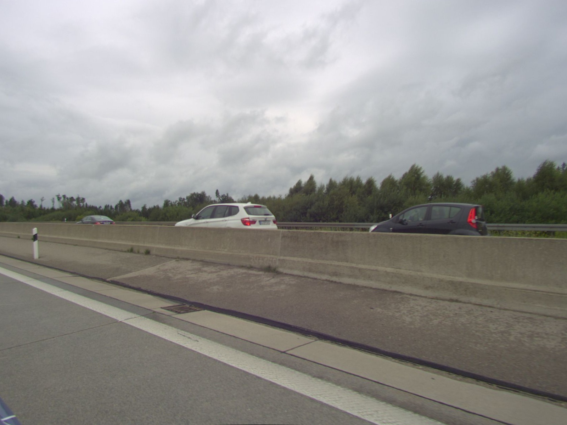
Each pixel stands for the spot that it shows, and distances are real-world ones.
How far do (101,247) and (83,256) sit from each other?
990mm

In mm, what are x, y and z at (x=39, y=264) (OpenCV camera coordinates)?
(-8145, 1697, 11302)

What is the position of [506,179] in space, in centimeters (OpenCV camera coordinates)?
(3028, -445, 5034)

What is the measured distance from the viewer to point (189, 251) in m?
9.62

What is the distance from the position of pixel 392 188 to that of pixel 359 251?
1921 inches

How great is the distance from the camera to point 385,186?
2103 inches

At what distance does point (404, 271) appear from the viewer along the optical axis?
5875mm

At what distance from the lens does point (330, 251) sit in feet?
22.6

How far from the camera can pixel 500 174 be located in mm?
50907

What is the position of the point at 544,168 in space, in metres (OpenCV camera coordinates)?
(31.41, -5.21, 44.85)

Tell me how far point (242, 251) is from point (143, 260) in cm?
385

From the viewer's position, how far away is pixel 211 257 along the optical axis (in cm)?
900

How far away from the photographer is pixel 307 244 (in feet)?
23.8

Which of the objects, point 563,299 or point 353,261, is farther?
point 353,261

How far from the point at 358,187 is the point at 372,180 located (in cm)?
558

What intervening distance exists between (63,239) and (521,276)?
55.8 ft

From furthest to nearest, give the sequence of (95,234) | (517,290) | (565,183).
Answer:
(565,183) → (95,234) → (517,290)

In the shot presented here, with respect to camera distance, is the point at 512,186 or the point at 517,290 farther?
the point at 512,186

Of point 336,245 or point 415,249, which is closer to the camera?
point 415,249

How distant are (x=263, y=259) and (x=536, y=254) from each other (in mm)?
4849

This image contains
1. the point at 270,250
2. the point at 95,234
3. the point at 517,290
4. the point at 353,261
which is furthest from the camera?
the point at 95,234

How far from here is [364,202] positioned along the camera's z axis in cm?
5400

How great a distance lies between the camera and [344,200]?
52901 mm
